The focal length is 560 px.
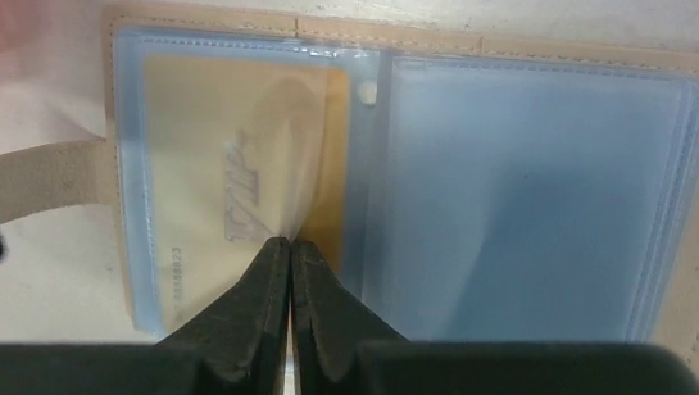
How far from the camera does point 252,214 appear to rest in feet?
0.502

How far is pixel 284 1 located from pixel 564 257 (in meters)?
0.089

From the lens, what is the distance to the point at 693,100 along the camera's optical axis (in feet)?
0.377

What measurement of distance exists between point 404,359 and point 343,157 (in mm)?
109

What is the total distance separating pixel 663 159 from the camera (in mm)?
120

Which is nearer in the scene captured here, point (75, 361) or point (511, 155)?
point (75, 361)

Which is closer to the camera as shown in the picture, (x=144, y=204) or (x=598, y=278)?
(x=598, y=278)

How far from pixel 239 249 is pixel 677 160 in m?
0.109

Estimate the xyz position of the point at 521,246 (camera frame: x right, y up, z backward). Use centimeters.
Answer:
(4.0, -1.2, -13.5)

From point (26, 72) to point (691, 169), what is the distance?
0.181 m

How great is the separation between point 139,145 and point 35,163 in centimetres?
3.0

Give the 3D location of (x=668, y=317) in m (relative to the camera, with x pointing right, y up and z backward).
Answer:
(0.072, -0.027, -0.132)

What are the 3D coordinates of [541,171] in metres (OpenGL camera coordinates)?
(0.043, 0.006, -0.128)

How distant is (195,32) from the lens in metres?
0.141

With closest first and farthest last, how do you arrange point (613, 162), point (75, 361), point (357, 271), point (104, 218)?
point (75, 361)
point (613, 162)
point (357, 271)
point (104, 218)

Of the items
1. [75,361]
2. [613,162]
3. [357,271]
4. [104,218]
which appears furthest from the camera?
[104,218]

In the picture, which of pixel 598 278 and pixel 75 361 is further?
pixel 598 278

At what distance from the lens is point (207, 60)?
0.142m

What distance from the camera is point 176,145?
15.3 centimetres

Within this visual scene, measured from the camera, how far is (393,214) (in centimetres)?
14.2

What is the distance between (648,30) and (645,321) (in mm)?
65

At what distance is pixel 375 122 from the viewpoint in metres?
0.135

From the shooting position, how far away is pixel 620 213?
0.415ft
